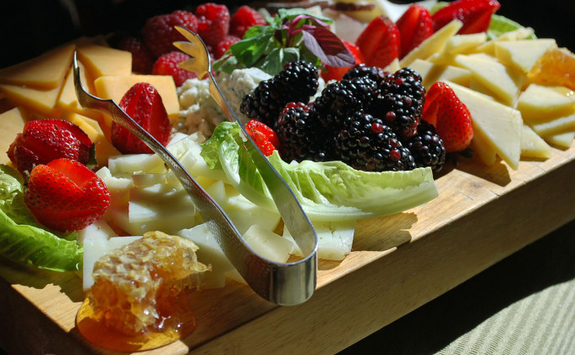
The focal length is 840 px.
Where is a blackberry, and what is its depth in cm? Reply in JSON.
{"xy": [371, 145], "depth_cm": 35.5}
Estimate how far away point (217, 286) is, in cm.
31.7
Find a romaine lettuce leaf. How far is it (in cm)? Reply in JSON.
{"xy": [320, 182], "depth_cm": 34.7}
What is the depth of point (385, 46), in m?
0.470
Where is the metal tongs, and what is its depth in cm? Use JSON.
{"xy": [218, 222], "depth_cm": 30.8}
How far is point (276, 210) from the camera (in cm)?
33.6
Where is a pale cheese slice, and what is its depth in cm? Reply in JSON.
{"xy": [494, 124], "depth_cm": 39.6}
